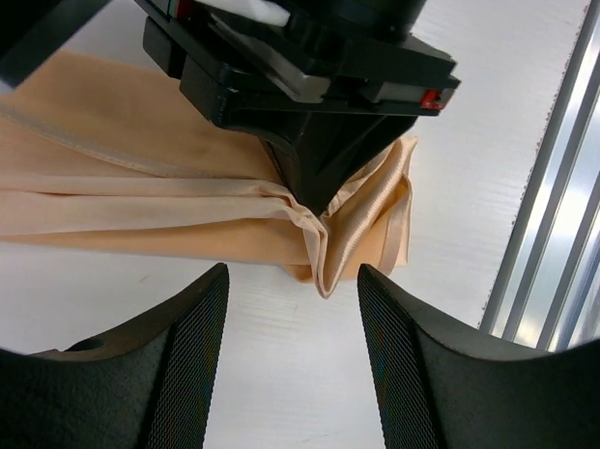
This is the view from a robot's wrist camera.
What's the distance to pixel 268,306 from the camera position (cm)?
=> 23.0 cm
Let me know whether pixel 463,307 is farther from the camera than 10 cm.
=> yes
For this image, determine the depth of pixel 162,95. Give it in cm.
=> 19.7 cm
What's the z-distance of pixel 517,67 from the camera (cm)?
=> 22.6 cm
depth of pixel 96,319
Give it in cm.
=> 21.6 cm
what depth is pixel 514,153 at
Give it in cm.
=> 23.6 cm
